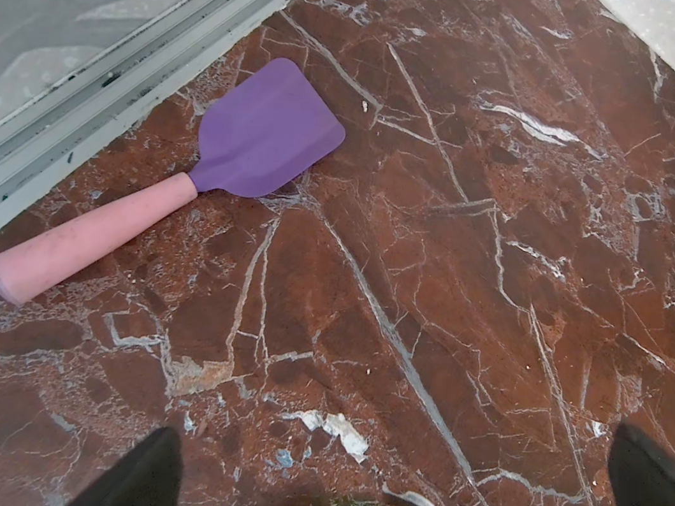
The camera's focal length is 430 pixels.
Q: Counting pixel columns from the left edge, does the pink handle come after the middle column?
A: no
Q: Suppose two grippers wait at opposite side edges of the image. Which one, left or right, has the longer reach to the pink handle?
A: right
